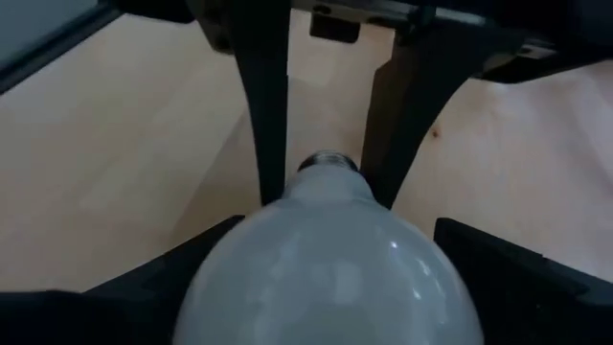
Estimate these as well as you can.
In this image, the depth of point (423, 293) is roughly 5.8 cm.
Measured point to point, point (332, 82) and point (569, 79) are 26.2 cm apart.
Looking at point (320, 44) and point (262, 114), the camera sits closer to point (262, 114).
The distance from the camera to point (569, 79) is 31.4 cm.
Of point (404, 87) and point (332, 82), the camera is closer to point (404, 87).
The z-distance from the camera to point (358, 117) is 21.3 cm.
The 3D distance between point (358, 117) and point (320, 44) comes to 9.0 cm.
